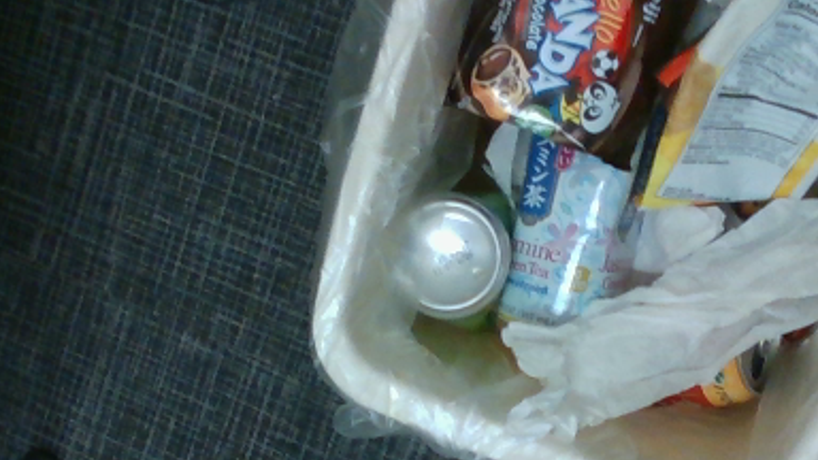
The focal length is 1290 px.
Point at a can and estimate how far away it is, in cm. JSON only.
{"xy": [450, 250], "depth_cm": 56.0}
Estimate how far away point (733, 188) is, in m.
0.565
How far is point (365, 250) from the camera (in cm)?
52.3
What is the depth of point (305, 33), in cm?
91.9
